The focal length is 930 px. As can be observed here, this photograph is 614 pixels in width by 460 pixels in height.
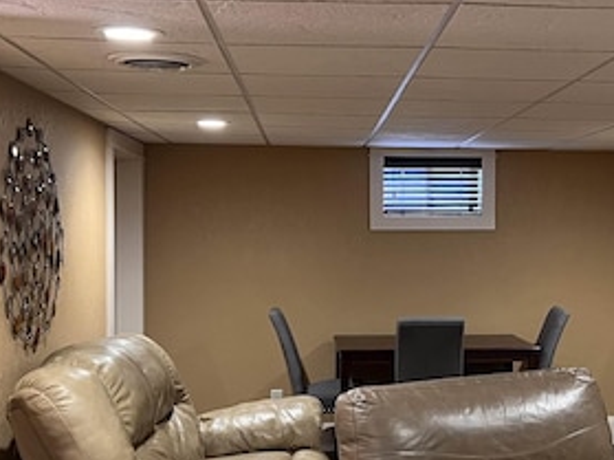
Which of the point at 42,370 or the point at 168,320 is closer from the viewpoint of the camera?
the point at 42,370

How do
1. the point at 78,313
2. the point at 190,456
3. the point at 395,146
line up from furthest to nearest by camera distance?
the point at 395,146 > the point at 78,313 > the point at 190,456

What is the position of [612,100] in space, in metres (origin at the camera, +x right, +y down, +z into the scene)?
(1.32, -0.56, 3.90)

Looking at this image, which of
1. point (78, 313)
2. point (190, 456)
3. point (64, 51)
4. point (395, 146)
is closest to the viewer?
point (64, 51)

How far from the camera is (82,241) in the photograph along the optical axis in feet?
16.0

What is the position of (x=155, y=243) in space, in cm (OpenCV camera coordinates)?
(-101, 9, 653)

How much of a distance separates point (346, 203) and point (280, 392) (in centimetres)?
140

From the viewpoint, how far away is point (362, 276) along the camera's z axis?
658cm

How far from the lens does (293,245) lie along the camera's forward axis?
656cm

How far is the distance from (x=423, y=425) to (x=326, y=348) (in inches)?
143

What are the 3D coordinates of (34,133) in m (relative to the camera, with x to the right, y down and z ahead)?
(-1.10, -0.39, 4.04)

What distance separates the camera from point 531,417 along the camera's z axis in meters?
3.06

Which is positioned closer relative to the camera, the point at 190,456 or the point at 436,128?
the point at 190,456

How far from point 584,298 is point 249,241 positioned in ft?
8.00

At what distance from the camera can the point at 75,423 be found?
10.1 ft

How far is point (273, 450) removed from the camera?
4.35 m

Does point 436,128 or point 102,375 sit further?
point 436,128

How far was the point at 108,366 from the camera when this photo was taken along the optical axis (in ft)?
11.9

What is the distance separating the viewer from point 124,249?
6.48m

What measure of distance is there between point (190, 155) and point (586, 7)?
4.48 meters

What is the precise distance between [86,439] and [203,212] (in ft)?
11.6

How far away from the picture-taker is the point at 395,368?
5376 millimetres

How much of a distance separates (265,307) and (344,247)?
2.25 ft
